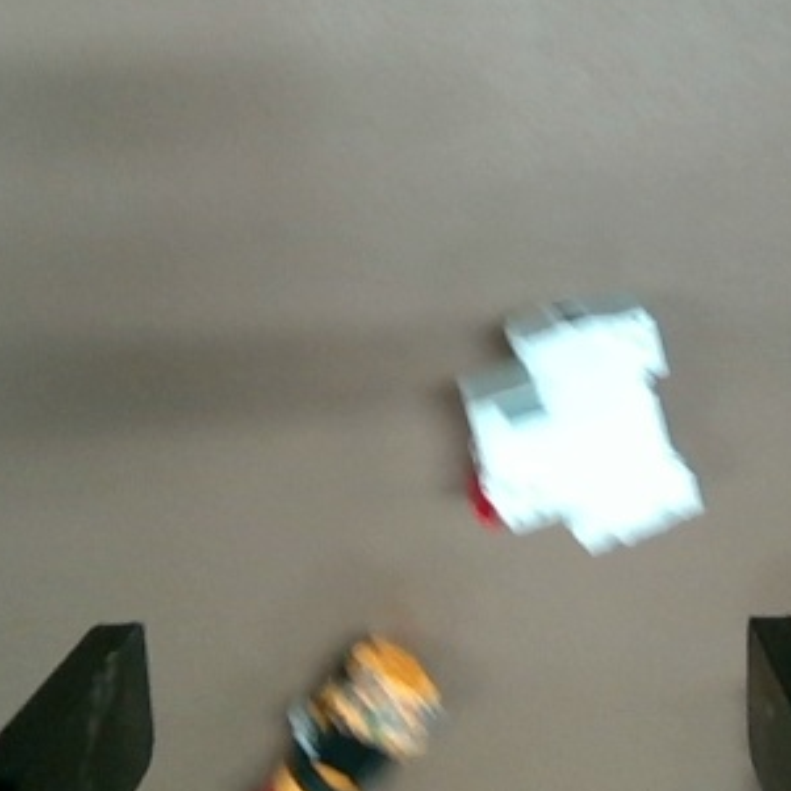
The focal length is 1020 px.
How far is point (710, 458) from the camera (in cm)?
38.5
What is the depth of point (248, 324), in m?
0.35
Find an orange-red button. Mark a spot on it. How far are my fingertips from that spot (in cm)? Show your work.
Where the fingertips would meet: pixel (448, 637), depth ~ 16.4 cm
Orange-red button: pixel (348, 750), depth ~ 35.6 cm
Ahead = object depth - fingertip depth = 35.6 - 16.4 = 19.2 cm
Right of the fingertips ~ -4.8 cm
Down from the fingertips ~ 11.0 cm
Straight-line distance = sqrt(ahead**2 + right**2 + down**2) = sqrt(19.2**2 + (-4.8)**2 + 11.0**2) = 22.6 cm
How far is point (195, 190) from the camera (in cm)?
33.8
